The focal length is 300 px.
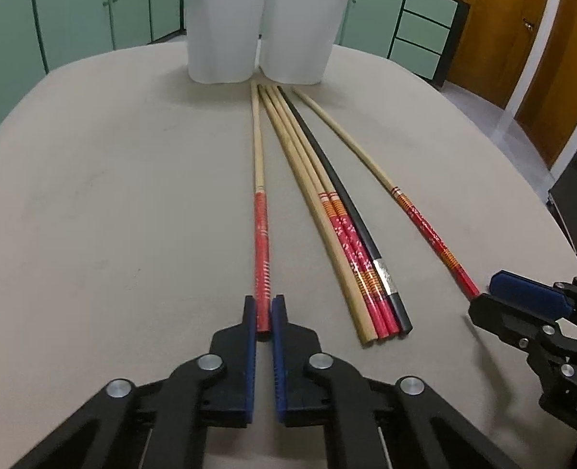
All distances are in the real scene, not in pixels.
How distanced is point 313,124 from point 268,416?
0.204 m

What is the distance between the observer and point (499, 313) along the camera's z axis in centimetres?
11.7

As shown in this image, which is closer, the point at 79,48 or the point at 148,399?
the point at 148,399

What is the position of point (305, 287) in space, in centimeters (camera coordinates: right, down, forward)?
(0.8, 2.5, 13.7)

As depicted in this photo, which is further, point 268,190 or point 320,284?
point 268,190

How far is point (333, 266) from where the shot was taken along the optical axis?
14.7cm

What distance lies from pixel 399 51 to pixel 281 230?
2.203m

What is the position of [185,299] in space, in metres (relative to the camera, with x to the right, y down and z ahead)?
(-0.045, 0.029, 0.123)

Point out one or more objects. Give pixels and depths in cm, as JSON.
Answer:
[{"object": "beige table", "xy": [70, 214], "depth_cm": 13.7}, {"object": "white two-compartment holder", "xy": [262, 21], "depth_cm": 21.6}]

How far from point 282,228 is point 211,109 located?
13.1 centimetres

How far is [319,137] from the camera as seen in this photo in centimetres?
21.5

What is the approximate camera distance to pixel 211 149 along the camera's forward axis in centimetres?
18.7

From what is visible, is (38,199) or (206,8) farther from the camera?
(206,8)

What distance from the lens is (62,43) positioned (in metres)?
0.904

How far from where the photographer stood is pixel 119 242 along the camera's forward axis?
133mm

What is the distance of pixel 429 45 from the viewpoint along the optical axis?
1.609m

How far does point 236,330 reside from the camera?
0.095 meters

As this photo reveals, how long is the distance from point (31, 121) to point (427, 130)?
39.7 centimetres
